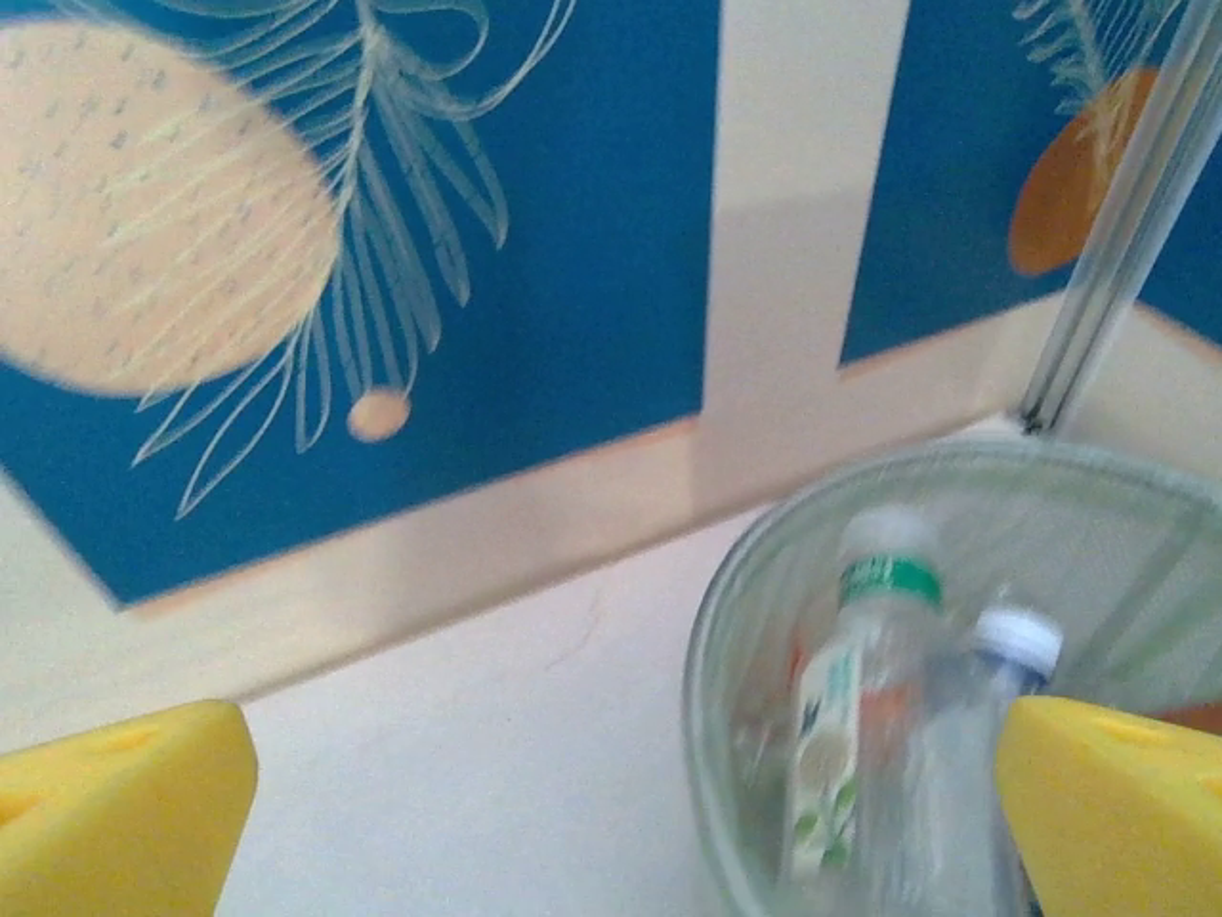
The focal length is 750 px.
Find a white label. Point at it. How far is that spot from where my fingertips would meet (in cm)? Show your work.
Where the fingertips would meet: at (624, 737), depth ~ 9.4 cm
White label: at (821, 810), depth ~ 23.0 cm
Ahead = object depth - fingertip depth = 23.0 - 9.4 = 13.6 cm
Right of the fingertips ~ 6.3 cm
Down from the fingertips ~ 7.4 cm
Straight-line distance = sqrt(ahead**2 + right**2 + down**2) = sqrt(13.6**2 + 6.3**2 + 7.4**2) = 16.7 cm
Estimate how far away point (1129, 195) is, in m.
0.61
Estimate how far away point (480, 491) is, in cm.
53.4
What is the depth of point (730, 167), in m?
0.45
